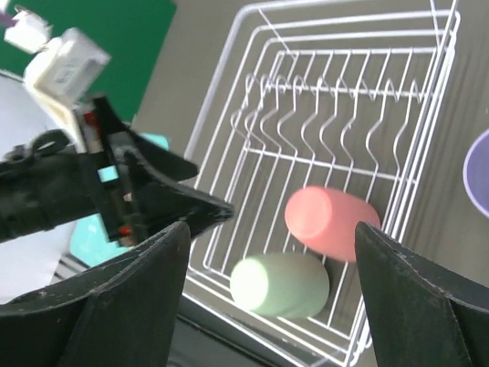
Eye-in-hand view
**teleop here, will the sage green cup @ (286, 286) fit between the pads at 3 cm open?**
no

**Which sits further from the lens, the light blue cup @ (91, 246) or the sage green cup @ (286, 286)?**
light blue cup

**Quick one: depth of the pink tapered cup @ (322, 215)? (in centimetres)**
33.6

